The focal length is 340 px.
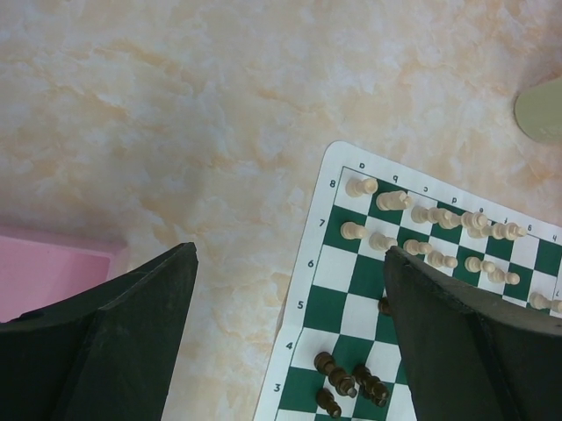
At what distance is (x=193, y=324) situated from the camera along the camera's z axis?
0.28 meters

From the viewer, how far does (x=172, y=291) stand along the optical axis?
12.1 centimetres

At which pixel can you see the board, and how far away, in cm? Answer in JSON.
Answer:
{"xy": [337, 307], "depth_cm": 31.1}

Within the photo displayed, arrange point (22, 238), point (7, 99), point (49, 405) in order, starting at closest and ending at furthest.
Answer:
point (49, 405), point (22, 238), point (7, 99)

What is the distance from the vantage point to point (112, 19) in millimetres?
261

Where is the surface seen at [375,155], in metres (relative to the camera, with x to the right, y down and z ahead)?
(0.085, -0.053, 0.326)

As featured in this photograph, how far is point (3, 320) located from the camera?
23.4cm

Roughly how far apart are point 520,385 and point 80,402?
8.7 centimetres

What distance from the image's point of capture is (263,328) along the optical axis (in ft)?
0.96

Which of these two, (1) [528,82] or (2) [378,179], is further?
(1) [528,82]

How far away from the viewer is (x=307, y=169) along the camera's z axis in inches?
12.05

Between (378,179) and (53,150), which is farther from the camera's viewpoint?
(378,179)

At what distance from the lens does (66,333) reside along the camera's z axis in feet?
0.21

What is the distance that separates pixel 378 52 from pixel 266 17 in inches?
4.42

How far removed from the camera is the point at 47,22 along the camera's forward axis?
24.8cm

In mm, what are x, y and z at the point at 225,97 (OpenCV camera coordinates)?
(-50, -95, 286)

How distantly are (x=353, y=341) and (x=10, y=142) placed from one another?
0.32m

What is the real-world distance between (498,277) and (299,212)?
0.746ft
